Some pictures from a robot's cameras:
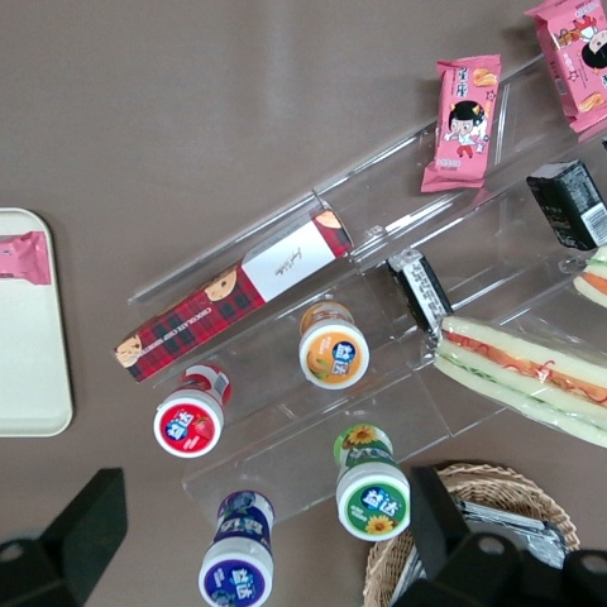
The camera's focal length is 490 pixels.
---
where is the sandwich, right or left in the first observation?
right
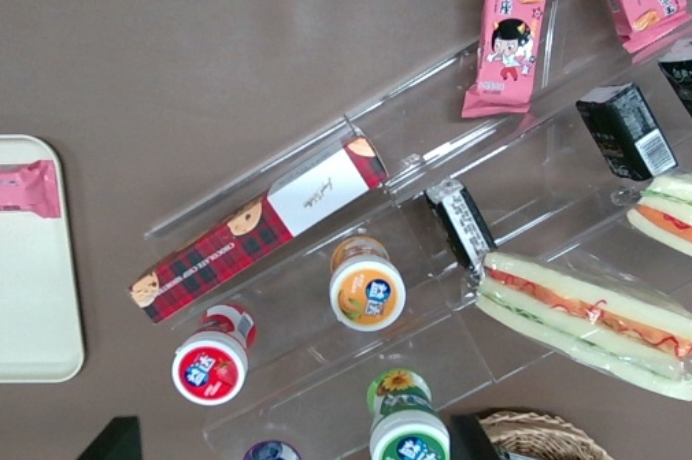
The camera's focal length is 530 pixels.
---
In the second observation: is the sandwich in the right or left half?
right
